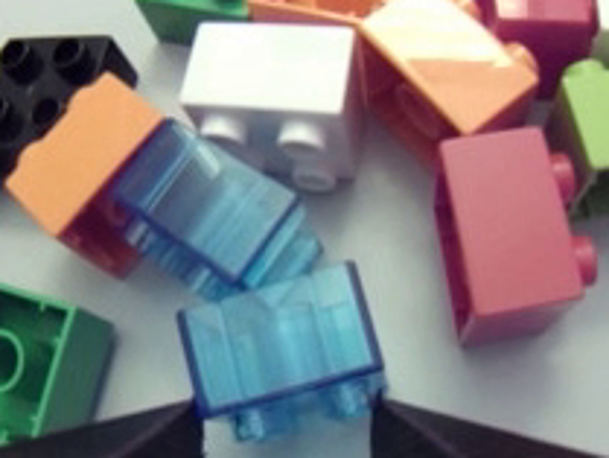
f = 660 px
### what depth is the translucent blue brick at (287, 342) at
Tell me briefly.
Roughly 10.7 centimeters from the viewpoint.

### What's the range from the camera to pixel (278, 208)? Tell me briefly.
11.5 centimeters from the camera.

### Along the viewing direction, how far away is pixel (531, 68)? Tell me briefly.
Approximately 11.7 centimeters.

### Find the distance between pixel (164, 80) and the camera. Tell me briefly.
Looks like 16.4 centimeters.

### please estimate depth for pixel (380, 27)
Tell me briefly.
About 12.2 centimeters.

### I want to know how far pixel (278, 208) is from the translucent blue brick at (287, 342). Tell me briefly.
Approximately 2.4 centimeters.

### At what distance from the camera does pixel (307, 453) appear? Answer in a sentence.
The depth is 12.9 centimeters.

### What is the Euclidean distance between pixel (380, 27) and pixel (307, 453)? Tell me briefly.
Straight line: 8.6 centimeters.

